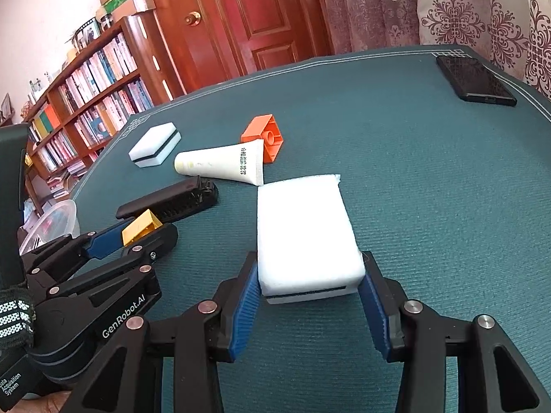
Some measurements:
(1) Taking the top-left corner as the origin, which would have the minimum y pixel coordinate, the cream tube or the white sponge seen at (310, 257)?
Solution: The cream tube
(2) If a cord tied at the lens exactly reached the white sponge, would it be too short for the cream tube?
Solution: Yes
(3) In top-left-origin pixel coordinates, would checking whether the y of the white sponge exceeds the y of the cream tube return true?
Solution: Yes
